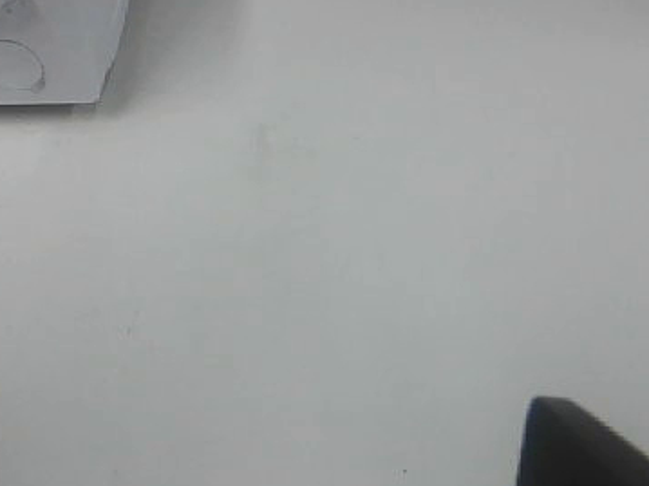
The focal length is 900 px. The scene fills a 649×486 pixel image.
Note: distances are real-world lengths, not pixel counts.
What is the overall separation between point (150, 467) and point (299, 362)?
83mm

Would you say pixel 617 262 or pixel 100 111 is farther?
pixel 100 111

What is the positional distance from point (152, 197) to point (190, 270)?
0.06 m

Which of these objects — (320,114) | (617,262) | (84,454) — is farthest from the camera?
(320,114)

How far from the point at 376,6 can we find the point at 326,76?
8.1 cm

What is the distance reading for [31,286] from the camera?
45.7 centimetres

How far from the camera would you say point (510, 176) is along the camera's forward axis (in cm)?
50.6

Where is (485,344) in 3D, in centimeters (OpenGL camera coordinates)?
(7.6, -4.8, -43.5)

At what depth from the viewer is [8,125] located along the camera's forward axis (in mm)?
537

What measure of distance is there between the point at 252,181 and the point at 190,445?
0.16m

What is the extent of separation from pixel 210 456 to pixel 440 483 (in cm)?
9.9

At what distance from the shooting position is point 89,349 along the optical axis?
43.2 centimetres

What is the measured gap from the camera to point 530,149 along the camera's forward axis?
1.705ft

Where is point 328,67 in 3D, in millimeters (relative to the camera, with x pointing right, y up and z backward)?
(2, 111, -569)

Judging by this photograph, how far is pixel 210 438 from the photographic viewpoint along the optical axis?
0.40 metres

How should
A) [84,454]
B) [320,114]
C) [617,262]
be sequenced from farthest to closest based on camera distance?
[320,114]
[617,262]
[84,454]

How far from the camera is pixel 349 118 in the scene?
1.767 feet

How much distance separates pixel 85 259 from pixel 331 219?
0.13 metres

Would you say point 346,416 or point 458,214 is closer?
point 346,416

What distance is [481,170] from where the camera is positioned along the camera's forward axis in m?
0.51

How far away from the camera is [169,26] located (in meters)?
0.60

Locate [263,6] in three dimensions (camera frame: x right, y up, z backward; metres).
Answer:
(-0.042, 0.162, -0.612)
